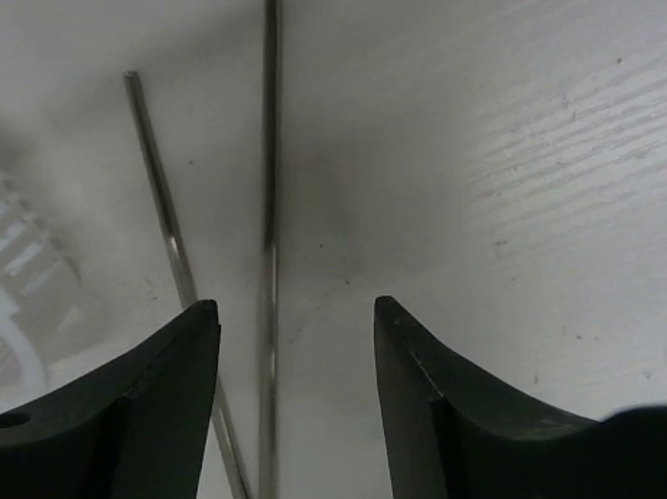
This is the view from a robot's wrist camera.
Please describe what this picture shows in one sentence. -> Two thin, shiny rods lie on a pale surface between and beyond the dark fingers of a gripper, with part of a translucent, ridged object visible at the left edge.
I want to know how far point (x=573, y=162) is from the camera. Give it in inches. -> 6 in
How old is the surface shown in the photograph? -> Its age cannot be determined from the photo.
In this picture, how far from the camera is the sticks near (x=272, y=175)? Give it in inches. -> 6 in
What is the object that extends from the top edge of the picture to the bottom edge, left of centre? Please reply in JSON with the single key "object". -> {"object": "thin metallic-looking rod"}
